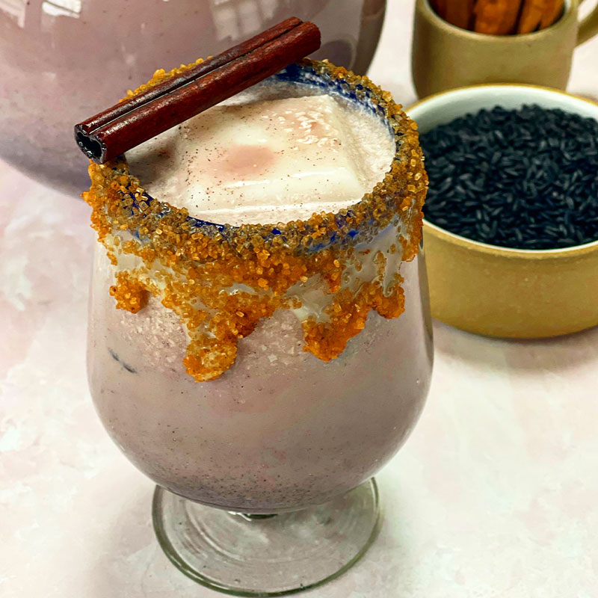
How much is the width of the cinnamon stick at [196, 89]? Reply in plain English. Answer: roughly 1.2 cm
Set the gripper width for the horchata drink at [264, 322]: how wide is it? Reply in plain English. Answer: Just about 9.5 cm.
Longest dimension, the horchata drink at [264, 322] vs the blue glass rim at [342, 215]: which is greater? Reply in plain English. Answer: The horchata drink, by longest dimension.
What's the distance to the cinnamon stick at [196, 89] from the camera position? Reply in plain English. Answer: Around 40.7 cm.
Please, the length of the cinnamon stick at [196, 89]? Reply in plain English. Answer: 7.7 cm.
